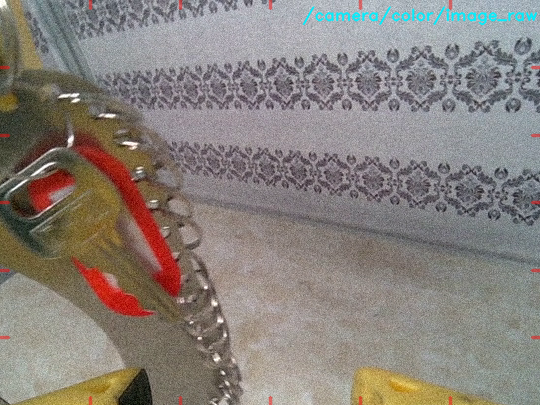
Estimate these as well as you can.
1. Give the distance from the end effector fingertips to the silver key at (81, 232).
around 5.3 centimetres
